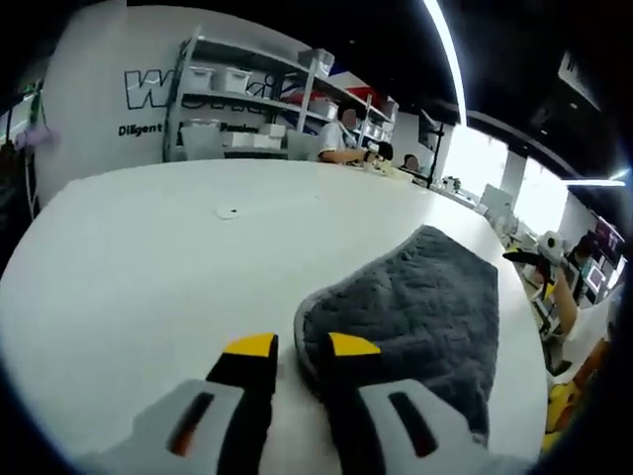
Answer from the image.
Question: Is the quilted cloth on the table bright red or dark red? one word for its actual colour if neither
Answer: Grey

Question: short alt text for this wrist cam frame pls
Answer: Gripper over cloth on a table

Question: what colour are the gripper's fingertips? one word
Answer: Yellow

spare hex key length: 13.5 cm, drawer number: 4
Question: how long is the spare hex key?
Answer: The spare hex key is 13.5 cm long.

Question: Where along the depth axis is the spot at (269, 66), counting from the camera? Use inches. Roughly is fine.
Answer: 75 inches

